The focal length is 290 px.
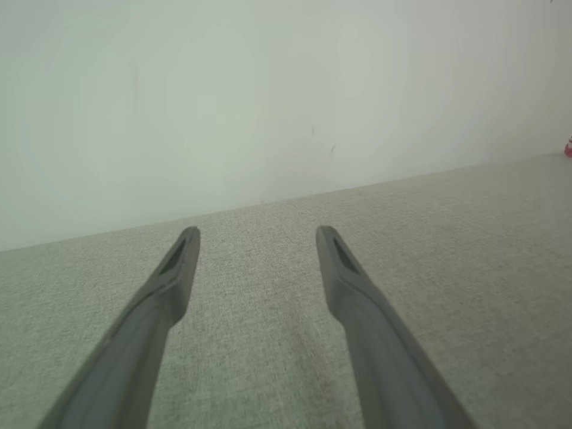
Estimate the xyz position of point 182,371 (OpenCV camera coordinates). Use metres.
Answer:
(-0.047, 0.072, 0.123)

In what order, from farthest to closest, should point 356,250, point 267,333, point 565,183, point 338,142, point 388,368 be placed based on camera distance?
point 338,142 > point 565,183 > point 356,250 > point 267,333 > point 388,368

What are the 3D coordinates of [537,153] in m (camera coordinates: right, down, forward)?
(0.499, -0.122, 0.615)

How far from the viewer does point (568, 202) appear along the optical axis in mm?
262

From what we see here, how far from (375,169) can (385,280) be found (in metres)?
0.372

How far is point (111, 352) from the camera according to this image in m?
0.057

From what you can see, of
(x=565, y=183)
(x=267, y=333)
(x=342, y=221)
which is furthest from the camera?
(x=565, y=183)

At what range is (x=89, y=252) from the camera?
0.226m

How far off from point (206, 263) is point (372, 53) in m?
0.400

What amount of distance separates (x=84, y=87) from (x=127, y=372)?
0.408 metres

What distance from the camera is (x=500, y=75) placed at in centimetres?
51.6

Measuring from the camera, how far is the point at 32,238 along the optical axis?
0.382m

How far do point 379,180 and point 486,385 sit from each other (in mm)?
437

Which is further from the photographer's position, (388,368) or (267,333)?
(267,333)

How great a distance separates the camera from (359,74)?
0.442 metres

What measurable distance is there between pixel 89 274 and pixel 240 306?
0.405 ft

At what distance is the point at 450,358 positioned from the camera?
5.09 inches

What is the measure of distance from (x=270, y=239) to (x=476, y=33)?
49.3 centimetres

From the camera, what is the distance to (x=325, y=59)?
1.374 feet

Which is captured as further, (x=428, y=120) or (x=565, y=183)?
(x=428, y=120)

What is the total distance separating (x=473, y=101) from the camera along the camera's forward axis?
51.9 centimetres

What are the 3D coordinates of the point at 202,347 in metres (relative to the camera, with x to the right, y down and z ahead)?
(-0.041, 0.065, 0.135)
